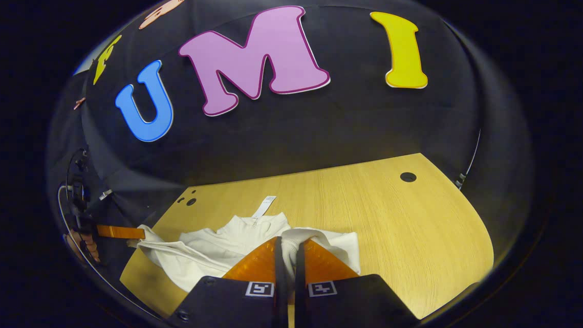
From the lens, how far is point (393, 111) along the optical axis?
16.03 inches

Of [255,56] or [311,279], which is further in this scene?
[255,56]

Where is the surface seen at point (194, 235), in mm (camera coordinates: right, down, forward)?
(-307, 255, 406)

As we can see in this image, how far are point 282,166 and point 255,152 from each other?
0.372 ft

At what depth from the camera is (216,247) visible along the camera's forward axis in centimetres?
34.9

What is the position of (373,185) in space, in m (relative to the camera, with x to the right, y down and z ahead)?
(0.250, 0.073, 0.451)

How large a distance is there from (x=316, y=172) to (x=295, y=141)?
162mm

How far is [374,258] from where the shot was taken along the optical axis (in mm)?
242

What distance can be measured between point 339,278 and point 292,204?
40.6 centimetres

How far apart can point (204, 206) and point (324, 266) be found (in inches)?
23.63

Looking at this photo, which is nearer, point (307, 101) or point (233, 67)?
point (233, 67)

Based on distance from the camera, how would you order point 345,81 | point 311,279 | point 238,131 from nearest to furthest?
point 311,279 < point 345,81 < point 238,131

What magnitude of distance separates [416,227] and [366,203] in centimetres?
16.0

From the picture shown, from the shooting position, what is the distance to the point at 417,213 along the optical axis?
0.297 metres

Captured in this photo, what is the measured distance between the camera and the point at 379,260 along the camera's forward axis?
233 mm

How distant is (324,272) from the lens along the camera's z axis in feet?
0.270

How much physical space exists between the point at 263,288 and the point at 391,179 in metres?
0.505

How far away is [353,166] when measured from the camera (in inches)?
22.67

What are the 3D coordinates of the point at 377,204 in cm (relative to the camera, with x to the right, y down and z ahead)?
(22.6, 11.9, 37.7)

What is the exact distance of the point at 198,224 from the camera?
1.520 feet

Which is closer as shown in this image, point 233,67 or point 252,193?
point 233,67

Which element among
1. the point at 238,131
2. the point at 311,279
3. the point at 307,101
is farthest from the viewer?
the point at 238,131

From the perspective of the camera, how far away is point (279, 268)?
89 millimetres
